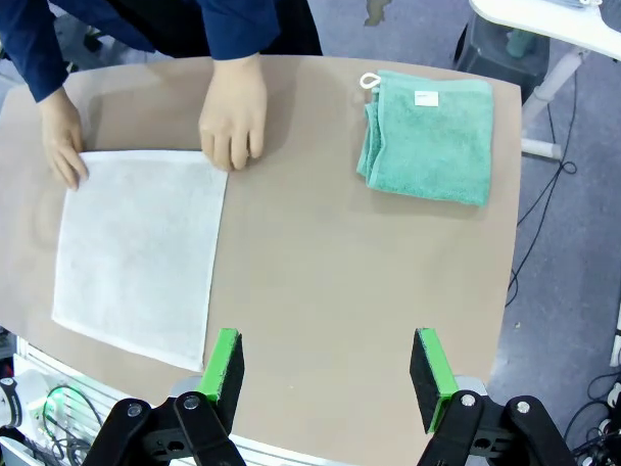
**Question:** Please compare the spot at <600, 246> and the spot at <208, 413> and say which is nearer to the camera.
**Answer:** The spot at <208, 413>.

**Question:** depth of the spot at <51, 131>
**Answer:** 54.0 cm.

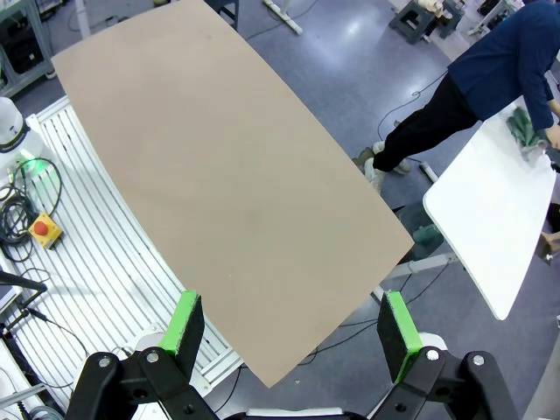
**Question:** Please compare the spot at <83, 197> and the spot at <22, 78> and say which is nearer to the camera.
**Answer:** The spot at <83, 197>.

**Question:** depth of the spot at <21, 302>
**Answer:** 64.2 cm.

